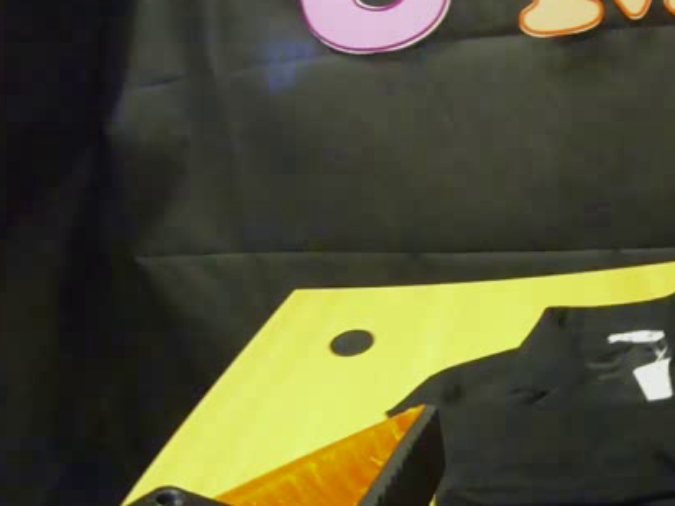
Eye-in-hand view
Operator: The black collared garment at pixel (x=600, y=490) and the spot at pixel (x=357, y=326): which one is nearer to the camera?
Robot: the black collared garment at pixel (x=600, y=490)
Operator: In terms of distance to the camera, which is greater: the spot at pixel (x=340, y=153) or the spot at pixel (x=572, y=276)?
Robot: the spot at pixel (x=340, y=153)
Operator: How far off is the spot at pixel (x=314, y=220) from whoever took this picture?
Robot: 89 centimetres
Operator: Can you tell if the spot at pixel (x=238, y=119) is closer to the camera than the spot at pixel (x=273, y=289)?
Robot: yes
